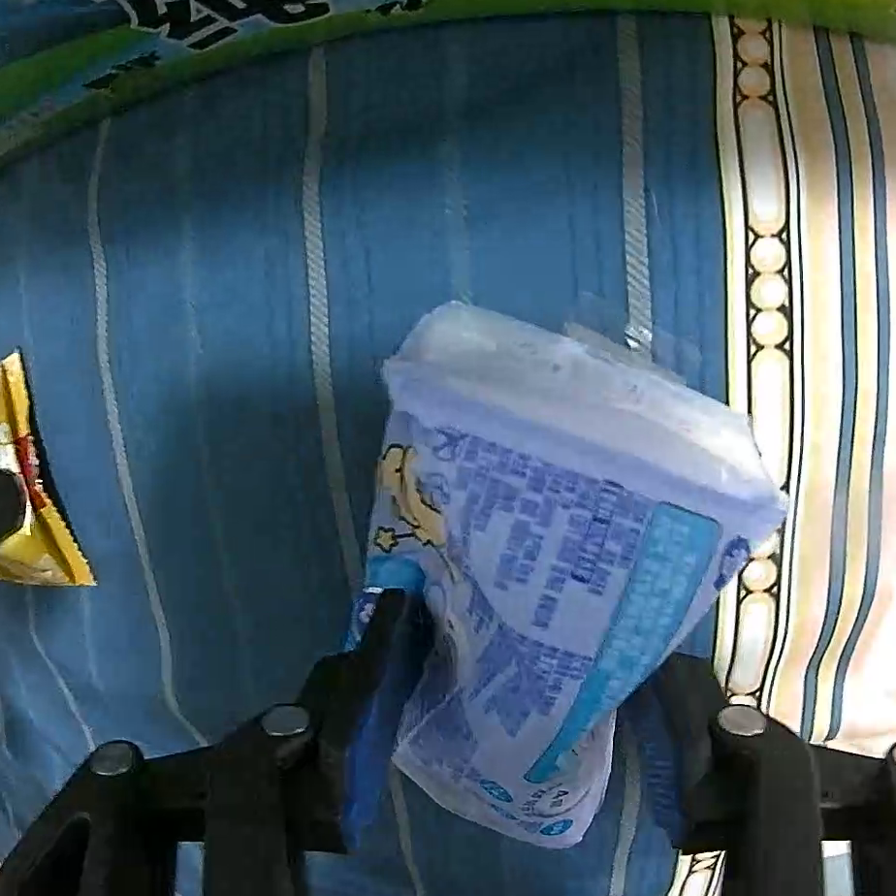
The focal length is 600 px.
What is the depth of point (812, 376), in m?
0.100
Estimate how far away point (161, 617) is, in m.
0.132
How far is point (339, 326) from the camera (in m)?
0.109
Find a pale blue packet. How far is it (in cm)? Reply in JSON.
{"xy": [572, 500], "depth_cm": 7.6}
